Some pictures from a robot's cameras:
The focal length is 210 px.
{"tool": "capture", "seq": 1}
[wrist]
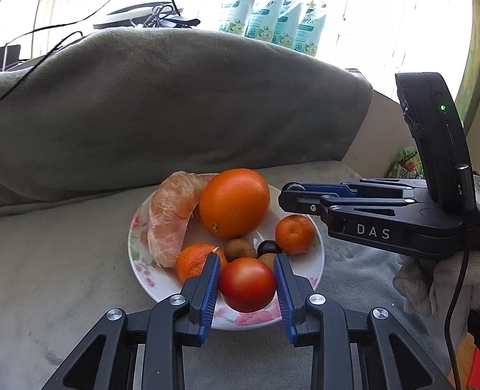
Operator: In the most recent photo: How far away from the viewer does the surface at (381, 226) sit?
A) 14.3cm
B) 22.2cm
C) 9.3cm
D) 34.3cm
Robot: C) 9.3cm
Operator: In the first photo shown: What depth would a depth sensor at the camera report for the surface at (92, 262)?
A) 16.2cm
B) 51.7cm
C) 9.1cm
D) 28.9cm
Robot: A) 16.2cm
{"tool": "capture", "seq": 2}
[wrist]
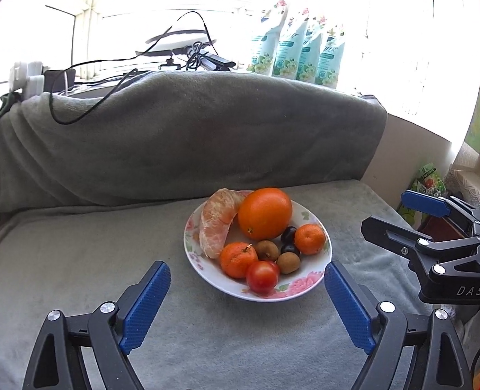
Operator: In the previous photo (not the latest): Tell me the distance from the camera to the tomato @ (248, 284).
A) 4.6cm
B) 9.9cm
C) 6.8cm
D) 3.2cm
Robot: B) 9.9cm
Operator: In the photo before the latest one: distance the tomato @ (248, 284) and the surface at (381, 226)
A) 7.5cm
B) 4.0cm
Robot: A) 7.5cm
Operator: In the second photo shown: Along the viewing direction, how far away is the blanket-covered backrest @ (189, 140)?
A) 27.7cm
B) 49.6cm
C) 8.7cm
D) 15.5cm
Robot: A) 27.7cm
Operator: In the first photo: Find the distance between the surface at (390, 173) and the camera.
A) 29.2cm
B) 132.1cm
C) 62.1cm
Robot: C) 62.1cm
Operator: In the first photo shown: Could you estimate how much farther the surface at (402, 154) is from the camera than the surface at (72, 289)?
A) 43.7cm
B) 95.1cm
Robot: A) 43.7cm
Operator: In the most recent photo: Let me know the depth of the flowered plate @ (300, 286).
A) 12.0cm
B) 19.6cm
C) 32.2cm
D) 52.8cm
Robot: B) 19.6cm
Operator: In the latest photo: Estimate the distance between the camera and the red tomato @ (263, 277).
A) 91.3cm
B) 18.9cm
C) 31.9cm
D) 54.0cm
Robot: B) 18.9cm
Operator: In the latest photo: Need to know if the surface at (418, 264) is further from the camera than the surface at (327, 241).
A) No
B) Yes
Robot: A) No
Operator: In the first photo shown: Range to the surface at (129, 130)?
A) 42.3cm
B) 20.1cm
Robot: B) 20.1cm
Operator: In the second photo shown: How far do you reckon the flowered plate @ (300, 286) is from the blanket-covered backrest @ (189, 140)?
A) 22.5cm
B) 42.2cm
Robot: A) 22.5cm
